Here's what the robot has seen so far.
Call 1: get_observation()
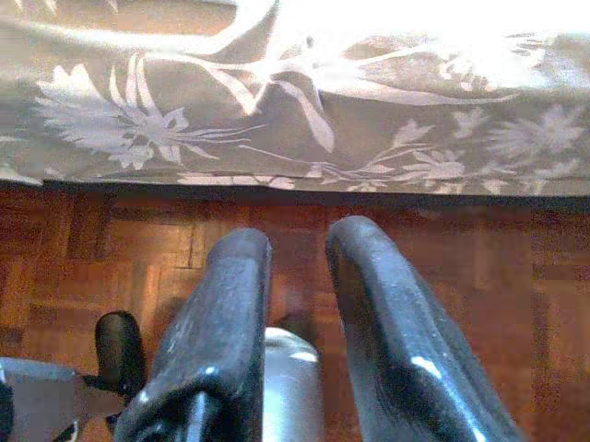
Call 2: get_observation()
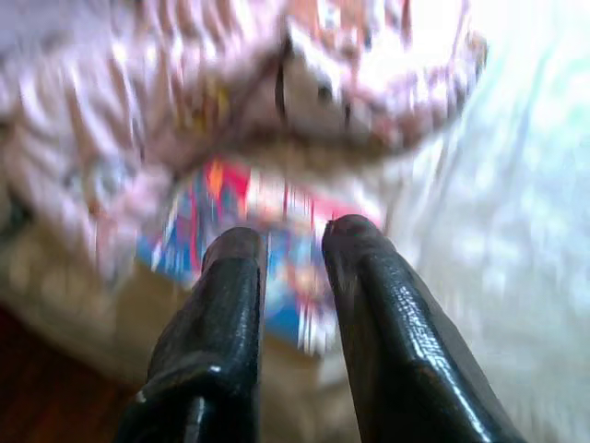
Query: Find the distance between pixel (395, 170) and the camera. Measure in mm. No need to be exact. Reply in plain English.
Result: 437 mm or so.
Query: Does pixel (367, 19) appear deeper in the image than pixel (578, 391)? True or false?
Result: True.
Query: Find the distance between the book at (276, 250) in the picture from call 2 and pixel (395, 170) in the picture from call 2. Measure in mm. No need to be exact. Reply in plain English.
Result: About 175 mm.
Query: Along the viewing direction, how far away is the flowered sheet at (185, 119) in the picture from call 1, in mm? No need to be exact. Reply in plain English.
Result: I'd estimate 371 mm.
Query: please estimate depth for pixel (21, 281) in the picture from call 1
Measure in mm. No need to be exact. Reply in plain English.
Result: Estimated at 687 mm.
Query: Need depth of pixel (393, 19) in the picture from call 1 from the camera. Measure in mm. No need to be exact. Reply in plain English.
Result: Roughly 275 mm.
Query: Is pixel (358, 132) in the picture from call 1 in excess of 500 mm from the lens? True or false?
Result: False.
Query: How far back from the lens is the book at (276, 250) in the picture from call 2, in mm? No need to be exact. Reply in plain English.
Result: Somewhere near 374 mm.
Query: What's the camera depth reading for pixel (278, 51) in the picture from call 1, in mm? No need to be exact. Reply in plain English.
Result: Depth: 287 mm.
